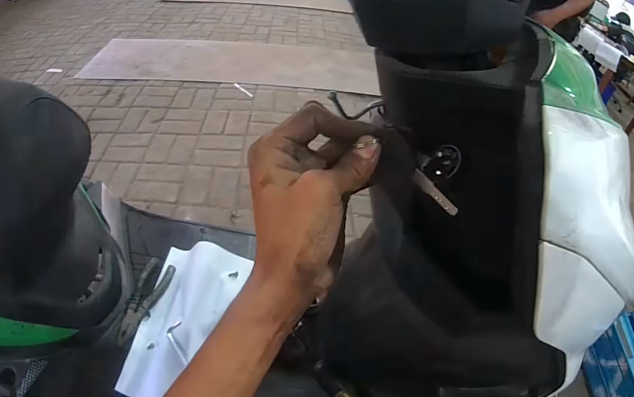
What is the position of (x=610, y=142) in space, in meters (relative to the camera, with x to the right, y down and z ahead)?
(0.172, -0.034, 0.157)

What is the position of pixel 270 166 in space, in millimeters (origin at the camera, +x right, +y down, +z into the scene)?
(-29, -20, 225)

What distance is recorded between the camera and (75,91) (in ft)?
5.441

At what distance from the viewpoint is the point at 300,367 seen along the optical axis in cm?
56.5

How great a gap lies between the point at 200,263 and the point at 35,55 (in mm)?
2530

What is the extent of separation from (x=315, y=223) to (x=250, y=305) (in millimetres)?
72

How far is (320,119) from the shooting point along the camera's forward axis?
0.237 meters

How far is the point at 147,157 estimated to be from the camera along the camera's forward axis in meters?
1.405

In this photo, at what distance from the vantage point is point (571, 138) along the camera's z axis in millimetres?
131

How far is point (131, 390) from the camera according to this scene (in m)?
0.438

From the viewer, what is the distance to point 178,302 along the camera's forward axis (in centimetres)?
56.8

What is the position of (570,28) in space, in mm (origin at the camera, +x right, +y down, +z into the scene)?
(1128, -771, 1176)

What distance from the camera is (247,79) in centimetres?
195.8

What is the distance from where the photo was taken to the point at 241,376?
0.788 ft
